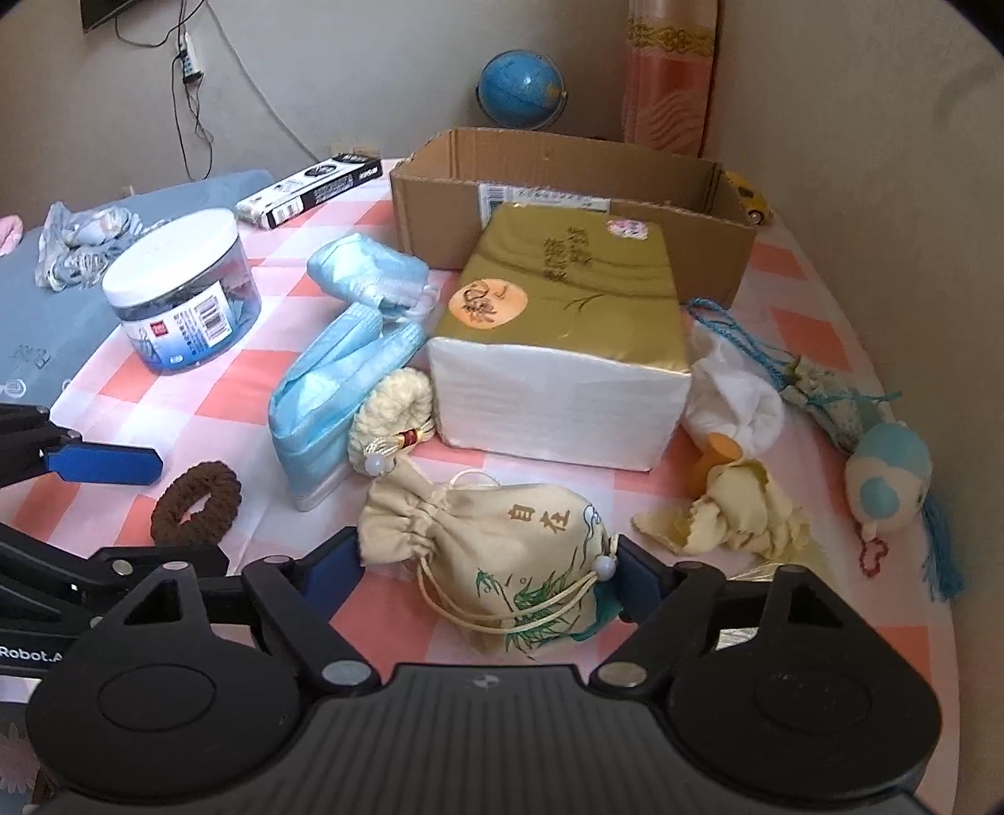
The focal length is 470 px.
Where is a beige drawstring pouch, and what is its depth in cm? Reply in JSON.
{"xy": [518, 564], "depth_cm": 12.6}
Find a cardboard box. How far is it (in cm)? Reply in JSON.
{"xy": [489, 157], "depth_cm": 34.6}
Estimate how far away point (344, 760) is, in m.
0.040
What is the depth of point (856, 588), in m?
0.147
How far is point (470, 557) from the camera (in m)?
0.126
